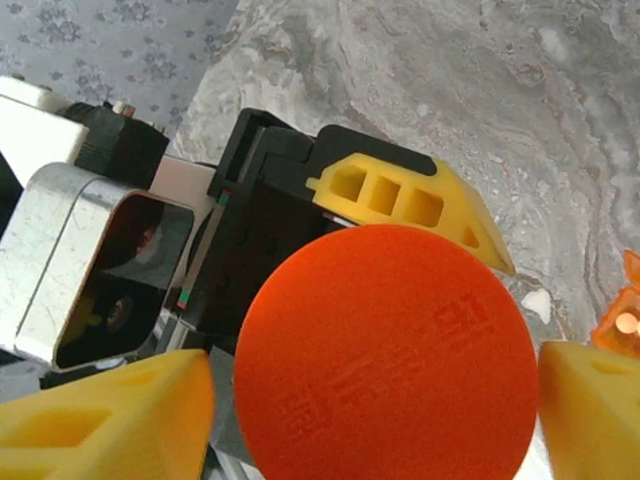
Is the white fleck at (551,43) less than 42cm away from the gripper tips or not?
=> Yes.
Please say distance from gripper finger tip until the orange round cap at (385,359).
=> 1.2cm.
